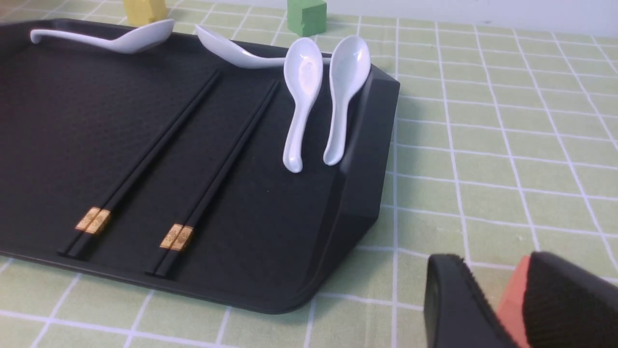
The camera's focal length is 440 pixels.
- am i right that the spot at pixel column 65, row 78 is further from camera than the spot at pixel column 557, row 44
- nope
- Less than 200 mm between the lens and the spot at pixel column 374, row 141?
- nope
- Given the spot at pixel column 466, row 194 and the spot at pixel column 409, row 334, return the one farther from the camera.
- The spot at pixel column 466, row 194 is deeper.
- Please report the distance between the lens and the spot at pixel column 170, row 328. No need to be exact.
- 235 mm or so.
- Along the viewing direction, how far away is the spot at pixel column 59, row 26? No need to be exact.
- The depth is 436 mm.
